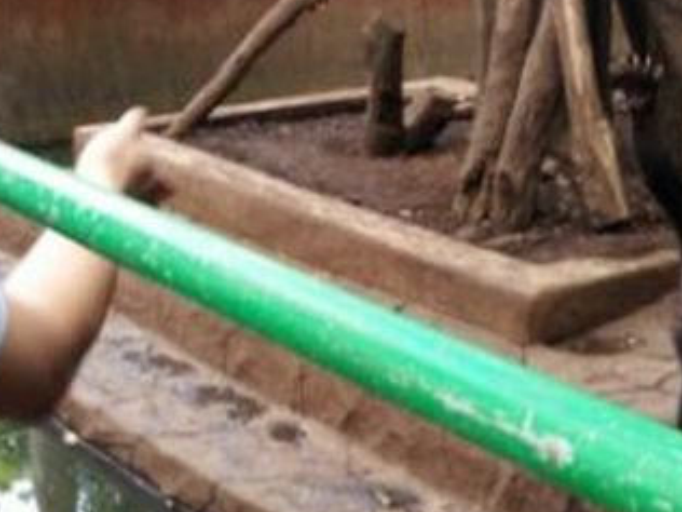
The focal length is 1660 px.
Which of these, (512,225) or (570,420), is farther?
(512,225)

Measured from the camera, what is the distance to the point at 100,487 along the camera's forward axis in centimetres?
537

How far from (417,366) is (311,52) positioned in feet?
32.8

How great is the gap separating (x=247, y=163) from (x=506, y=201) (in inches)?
60.7

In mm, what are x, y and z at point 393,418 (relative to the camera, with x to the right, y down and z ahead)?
(154, 472, 4876)

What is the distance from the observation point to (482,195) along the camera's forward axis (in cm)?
591

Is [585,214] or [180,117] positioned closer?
[585,214]

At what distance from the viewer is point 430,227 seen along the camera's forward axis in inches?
233

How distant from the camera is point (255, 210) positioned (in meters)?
6.15

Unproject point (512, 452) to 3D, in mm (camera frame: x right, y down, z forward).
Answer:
(98, 112, 953)

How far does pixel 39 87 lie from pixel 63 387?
8.98m

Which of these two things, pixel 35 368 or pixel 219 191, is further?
pixel 219 191

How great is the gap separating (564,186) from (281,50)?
15.9 ft

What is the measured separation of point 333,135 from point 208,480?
9.67 feet

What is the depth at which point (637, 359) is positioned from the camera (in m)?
4.89

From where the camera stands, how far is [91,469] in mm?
5470

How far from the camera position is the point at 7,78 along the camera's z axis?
9910 millimetres

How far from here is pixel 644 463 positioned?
2.88 feet

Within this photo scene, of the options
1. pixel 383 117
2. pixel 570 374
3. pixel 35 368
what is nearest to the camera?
pixel 35 368

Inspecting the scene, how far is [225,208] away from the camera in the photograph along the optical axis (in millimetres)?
6307

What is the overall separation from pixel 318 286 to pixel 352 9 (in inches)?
398

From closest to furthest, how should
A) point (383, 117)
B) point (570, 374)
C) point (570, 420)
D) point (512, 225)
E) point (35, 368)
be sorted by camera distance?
point (570, 420) < point (35, 368) < point (570, 374) < point (512, 225) < point (383, 117)

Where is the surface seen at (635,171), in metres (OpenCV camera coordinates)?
(1.09, -0.31, 6.20)
